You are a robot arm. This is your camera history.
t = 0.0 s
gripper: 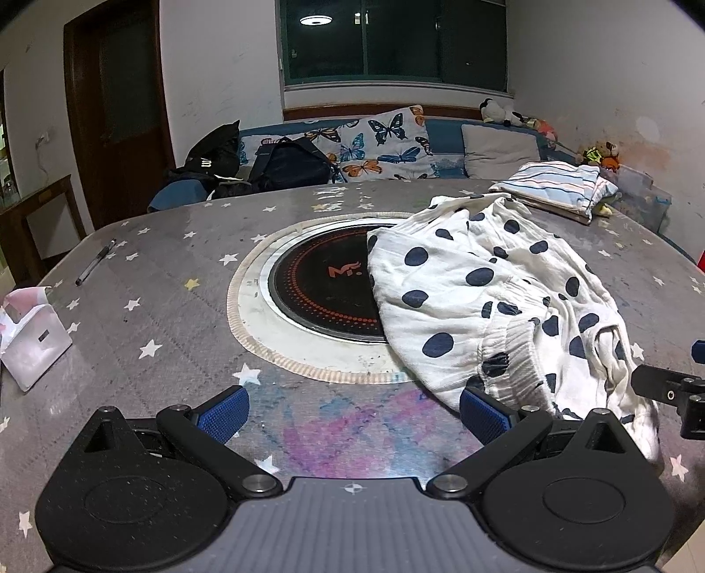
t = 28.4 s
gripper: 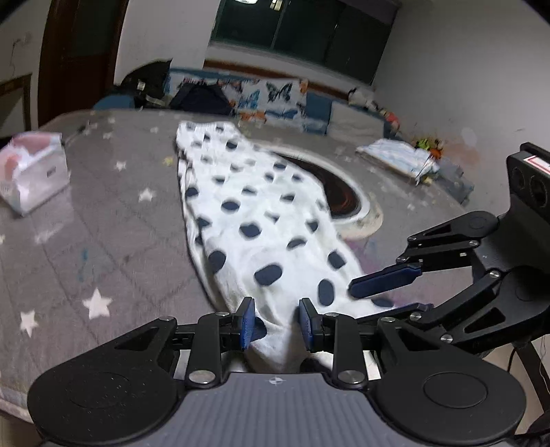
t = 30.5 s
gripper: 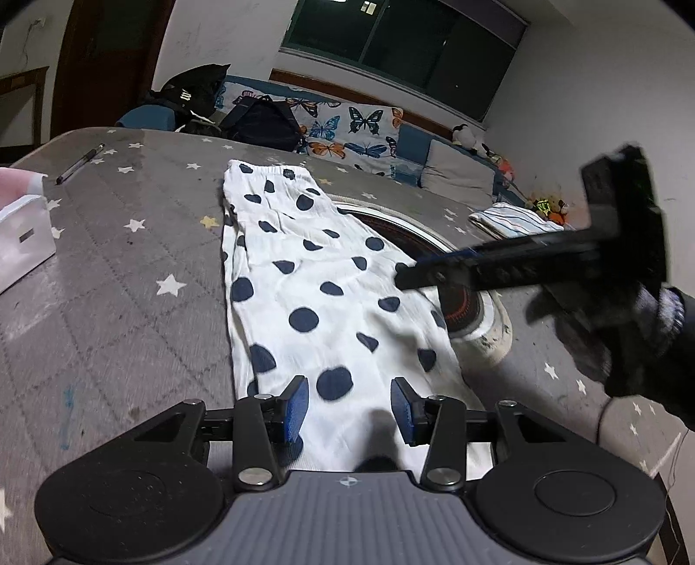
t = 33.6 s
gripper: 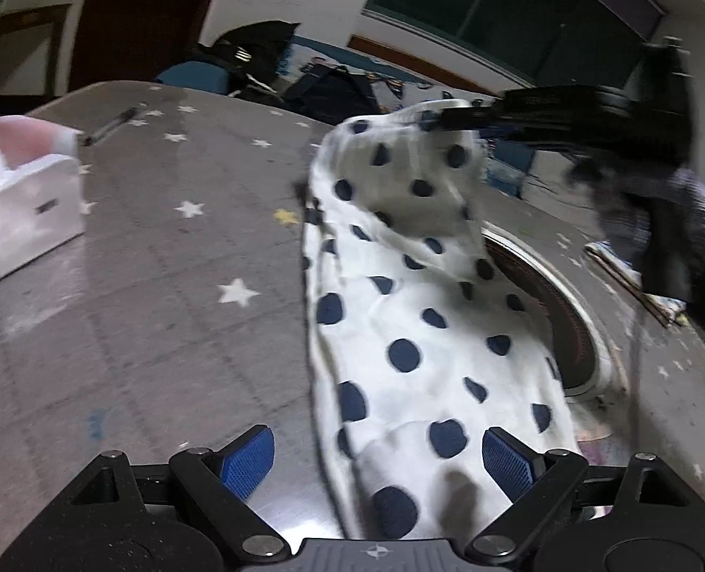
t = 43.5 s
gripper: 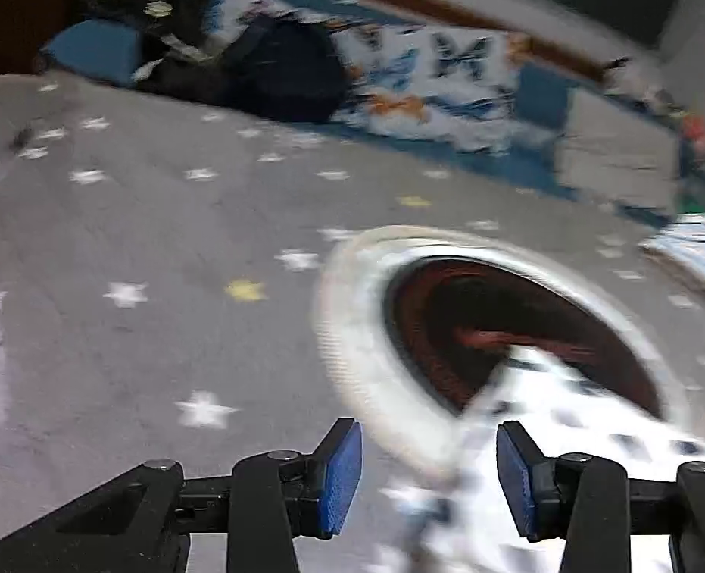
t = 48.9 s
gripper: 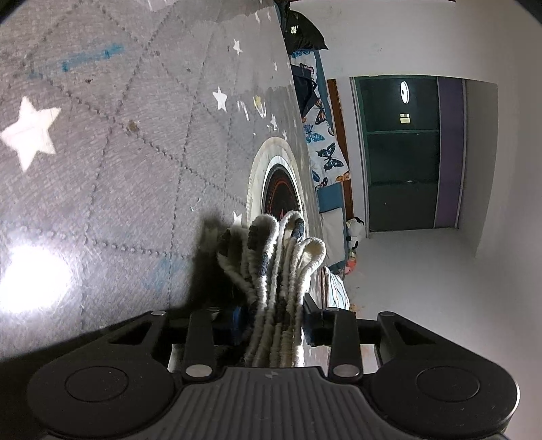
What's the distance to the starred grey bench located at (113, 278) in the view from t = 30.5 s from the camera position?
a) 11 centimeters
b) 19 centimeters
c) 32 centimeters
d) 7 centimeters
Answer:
b
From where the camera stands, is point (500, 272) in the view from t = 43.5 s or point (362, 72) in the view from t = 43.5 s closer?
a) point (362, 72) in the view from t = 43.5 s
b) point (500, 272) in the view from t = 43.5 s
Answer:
b
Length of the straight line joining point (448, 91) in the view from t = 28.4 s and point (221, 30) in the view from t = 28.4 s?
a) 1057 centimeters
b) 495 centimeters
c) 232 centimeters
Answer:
c
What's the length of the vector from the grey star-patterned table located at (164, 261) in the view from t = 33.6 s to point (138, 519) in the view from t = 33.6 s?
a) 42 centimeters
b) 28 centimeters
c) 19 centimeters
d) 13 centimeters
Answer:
c
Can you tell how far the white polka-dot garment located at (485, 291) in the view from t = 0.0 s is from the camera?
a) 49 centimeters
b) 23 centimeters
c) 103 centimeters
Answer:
b
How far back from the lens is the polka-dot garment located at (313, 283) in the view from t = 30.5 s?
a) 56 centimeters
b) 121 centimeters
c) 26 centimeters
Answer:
c
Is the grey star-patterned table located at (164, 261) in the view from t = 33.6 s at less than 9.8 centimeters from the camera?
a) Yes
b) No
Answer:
b
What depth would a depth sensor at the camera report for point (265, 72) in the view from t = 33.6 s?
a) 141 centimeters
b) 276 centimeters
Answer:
a
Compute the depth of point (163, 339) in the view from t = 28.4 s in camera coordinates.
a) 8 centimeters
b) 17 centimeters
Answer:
a
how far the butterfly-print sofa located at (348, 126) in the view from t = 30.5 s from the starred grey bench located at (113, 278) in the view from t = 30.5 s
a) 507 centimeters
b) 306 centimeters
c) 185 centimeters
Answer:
c
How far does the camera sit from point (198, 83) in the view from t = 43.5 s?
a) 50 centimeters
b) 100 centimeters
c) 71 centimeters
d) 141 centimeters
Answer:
d
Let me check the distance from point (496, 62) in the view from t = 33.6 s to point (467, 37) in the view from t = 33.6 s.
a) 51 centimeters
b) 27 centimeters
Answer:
b
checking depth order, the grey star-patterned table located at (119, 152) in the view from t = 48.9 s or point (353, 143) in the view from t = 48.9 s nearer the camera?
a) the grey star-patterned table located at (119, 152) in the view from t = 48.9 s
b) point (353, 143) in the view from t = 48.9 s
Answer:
a
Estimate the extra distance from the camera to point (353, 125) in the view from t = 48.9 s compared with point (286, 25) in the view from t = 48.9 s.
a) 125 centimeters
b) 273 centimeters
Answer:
a
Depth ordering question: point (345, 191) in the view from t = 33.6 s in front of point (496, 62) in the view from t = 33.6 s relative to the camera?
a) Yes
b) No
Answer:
a
